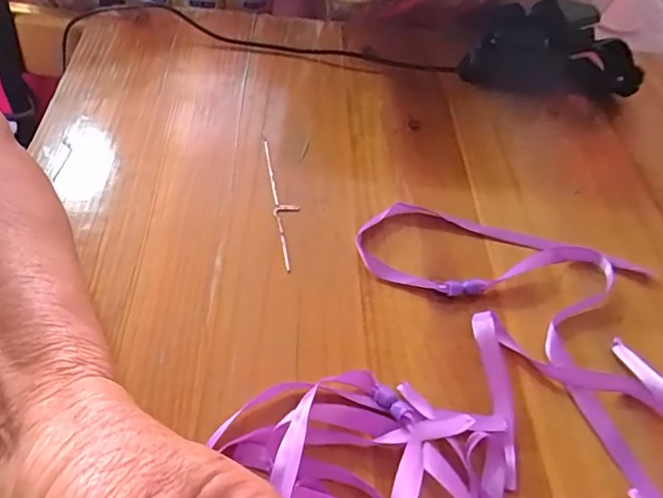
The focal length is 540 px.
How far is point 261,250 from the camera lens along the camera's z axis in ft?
1.04

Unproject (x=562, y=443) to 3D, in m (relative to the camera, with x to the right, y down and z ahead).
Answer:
(0.109, 0.094, 0.278)

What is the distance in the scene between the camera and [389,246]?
34.2 centimetres

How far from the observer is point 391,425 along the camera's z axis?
0.26m

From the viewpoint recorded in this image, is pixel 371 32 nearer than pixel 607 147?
No

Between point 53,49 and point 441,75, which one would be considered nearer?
point 441,75

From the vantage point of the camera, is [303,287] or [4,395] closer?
[4,395]

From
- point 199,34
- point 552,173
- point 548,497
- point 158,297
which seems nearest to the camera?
point 548,497

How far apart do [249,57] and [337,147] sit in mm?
127

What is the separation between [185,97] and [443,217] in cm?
20.7

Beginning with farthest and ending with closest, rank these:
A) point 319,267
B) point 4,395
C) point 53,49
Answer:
point 53,49
point 319,267
point 4,395

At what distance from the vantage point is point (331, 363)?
0.925 feet

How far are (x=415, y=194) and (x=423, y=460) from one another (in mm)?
187

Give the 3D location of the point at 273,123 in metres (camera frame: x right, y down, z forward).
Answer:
(-0.045, -0.092, 0.395)

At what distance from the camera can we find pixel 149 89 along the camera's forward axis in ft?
1.30

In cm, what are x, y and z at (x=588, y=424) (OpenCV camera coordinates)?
(12.4, 8.7, 28.5)

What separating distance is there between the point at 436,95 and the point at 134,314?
0.29 m

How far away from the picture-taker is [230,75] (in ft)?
1.40

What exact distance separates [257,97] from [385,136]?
0.334 ft

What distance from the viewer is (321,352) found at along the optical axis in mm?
284

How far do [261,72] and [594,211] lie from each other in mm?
264

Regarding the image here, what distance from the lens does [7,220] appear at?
21.5 cm

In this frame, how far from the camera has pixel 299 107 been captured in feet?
1.36
